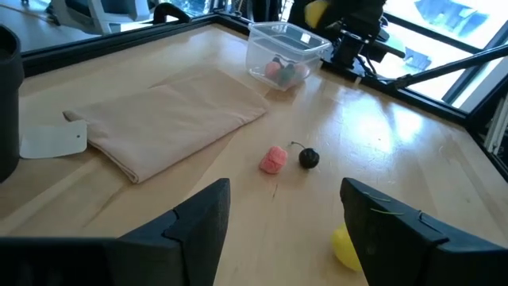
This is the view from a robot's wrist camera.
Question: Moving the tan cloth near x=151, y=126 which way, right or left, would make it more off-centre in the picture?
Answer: Left.

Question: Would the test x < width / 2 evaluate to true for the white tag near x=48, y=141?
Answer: Yes.

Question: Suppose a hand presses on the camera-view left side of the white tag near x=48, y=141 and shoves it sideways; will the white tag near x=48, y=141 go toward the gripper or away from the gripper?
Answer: Toward the gripper.

